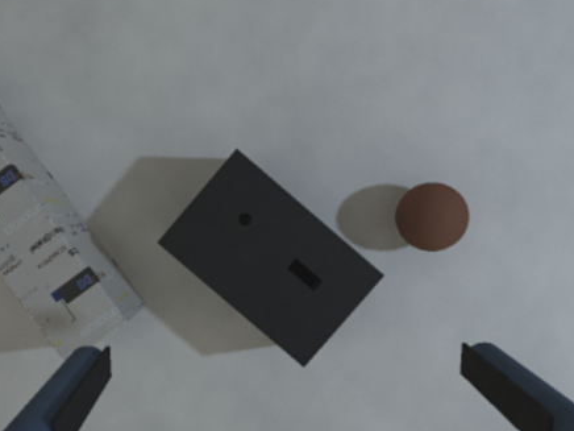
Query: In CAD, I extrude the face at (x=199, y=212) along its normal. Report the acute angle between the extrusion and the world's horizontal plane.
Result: ~90°.
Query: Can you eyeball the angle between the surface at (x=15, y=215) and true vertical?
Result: ~90°.
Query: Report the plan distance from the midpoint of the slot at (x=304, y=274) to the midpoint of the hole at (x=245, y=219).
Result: ~4 cm.
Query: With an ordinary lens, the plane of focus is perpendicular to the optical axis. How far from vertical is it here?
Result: ~86°.
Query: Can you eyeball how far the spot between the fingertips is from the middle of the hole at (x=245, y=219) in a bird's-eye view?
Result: ~4 cm.
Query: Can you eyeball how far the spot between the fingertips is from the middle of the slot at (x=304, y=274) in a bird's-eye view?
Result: ~2 cm.
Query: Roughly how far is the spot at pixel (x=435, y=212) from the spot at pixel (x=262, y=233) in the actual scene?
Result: ~9 cm.
